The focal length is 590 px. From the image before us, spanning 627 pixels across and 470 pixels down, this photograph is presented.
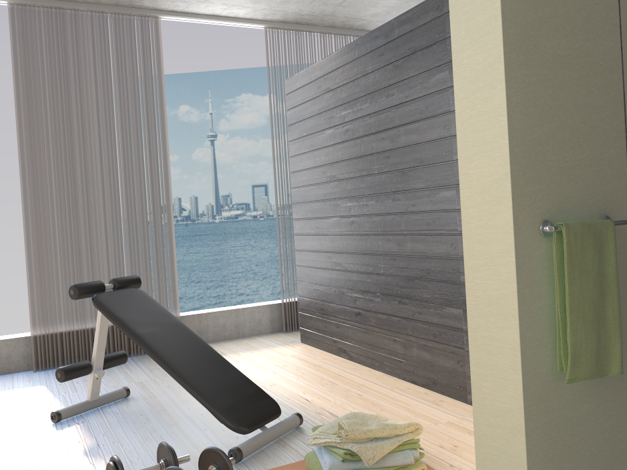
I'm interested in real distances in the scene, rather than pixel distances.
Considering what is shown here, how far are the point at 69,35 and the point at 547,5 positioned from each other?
3.90 m

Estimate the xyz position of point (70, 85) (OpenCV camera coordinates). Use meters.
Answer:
(-1.86, -1.15, 4.49)

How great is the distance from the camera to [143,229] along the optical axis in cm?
476

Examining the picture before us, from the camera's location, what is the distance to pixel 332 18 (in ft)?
17.1

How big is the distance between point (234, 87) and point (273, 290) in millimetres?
11987

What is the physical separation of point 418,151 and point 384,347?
1.27m

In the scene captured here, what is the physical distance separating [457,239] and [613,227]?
1423 mm

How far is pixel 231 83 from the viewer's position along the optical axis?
112ft

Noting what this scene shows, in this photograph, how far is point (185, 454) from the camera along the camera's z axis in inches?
104

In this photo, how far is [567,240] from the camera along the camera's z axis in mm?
1564

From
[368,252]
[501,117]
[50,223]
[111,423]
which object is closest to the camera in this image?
[501,117]

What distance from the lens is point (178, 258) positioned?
113 feet

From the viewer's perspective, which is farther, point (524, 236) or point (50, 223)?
point (50, 223)

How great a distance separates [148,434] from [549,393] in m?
2.03

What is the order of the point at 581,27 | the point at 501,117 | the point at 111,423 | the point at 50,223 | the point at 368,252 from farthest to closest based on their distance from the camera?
1. the point at 50,223
2. the point at 368,252
3. the point at 111,423
4. the point at 581,27
5. the point at 501,117

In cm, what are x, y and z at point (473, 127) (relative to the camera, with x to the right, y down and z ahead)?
(45, -30, 167)

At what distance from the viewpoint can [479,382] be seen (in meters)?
1.72

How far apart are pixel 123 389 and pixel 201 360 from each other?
35.2 inches

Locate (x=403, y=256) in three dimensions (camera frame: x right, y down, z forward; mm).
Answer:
(533, 128, 3512)

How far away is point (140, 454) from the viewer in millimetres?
2673

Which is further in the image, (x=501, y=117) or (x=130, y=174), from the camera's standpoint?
(x=130, y=174)

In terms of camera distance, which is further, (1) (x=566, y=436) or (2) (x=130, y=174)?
(2) (x=130, y=174)

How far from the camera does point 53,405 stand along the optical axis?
11.5 ft
